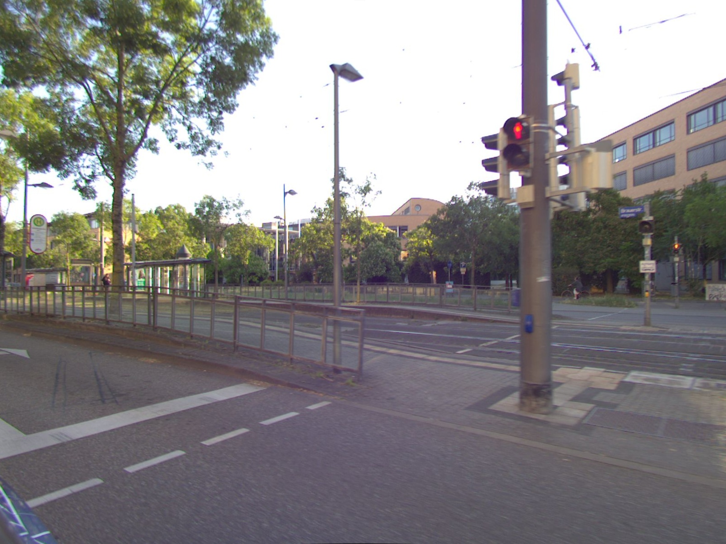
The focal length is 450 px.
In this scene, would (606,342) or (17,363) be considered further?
(606,342)

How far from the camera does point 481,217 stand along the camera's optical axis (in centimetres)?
2947

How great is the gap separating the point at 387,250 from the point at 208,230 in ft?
81.2

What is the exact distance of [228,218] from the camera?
26.7 meters

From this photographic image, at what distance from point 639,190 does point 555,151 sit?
5504 cm

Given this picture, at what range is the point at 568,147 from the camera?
15.7 feet

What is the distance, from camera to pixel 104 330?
35.4 ft

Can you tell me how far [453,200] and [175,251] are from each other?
34953 millimetres

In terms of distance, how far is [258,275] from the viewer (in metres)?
63.0

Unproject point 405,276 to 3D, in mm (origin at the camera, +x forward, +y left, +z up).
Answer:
(46330, -4398, -465)

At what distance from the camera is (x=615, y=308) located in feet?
78.6

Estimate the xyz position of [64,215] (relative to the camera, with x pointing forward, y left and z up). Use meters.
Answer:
(43.80, 28.93, 5.31)

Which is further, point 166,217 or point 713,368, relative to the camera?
point 166,217

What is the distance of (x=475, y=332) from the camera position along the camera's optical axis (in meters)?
12.3

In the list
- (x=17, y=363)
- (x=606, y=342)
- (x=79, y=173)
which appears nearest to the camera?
(x=17, y=363)

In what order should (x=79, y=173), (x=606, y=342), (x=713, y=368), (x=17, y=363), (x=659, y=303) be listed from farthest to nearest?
(x=659, y=303) → (x=79, y=173) → (x=606, y=342) → (x=17, y=363) → (x=713, y=368)

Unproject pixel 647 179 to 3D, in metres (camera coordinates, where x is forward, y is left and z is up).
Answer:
(49.74, -31.24, 9.84)

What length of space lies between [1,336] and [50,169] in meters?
4.98

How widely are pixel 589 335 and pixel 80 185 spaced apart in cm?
1571

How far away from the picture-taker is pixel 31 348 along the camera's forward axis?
410 inches

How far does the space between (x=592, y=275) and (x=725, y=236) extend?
10.6 m

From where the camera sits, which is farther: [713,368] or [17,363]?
[17,363]

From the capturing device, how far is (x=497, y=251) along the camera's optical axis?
30.9 metres
